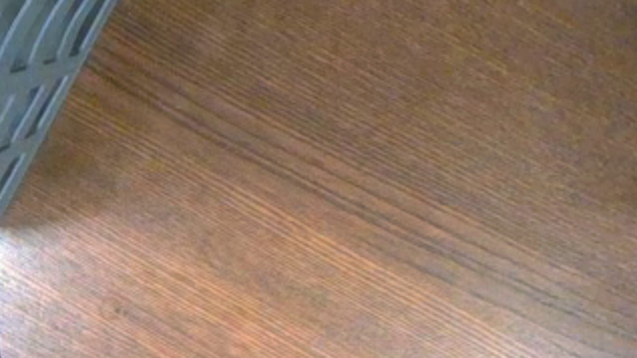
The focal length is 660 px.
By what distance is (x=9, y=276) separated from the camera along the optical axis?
0.325 m

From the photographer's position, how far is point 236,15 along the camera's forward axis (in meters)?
0.284

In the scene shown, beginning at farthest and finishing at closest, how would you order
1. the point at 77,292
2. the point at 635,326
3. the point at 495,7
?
the point at 77,292, the point at 635,326, the point at 495,7

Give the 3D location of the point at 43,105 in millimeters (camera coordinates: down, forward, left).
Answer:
(-28, 244, 103)

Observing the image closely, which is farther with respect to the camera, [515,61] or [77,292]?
[77,292]

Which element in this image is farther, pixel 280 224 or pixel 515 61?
pixel 280 224

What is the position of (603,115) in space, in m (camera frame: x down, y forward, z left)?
(-0.027, 0.275, -0.122)

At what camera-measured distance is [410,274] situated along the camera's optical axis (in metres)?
0.301

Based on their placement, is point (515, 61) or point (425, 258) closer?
point (515, 61)

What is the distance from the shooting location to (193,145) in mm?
299

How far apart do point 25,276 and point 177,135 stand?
0.106 m

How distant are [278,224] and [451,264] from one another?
0.263 ft

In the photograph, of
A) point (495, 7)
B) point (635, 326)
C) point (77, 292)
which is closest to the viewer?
point (495, 7)

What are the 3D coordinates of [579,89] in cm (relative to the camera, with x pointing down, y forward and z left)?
(-3.8, 27.4, -11.1)

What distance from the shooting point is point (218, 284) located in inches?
12.31

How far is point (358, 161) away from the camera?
0.292 m

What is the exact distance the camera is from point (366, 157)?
29.1 centimetres

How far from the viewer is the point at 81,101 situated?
0.301 m

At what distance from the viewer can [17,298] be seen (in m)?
0.327

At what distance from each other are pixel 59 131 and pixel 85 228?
47mm

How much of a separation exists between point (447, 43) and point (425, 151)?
48 millimetres

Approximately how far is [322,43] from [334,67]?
0.012 meters

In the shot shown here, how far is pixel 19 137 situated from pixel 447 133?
17.2cm
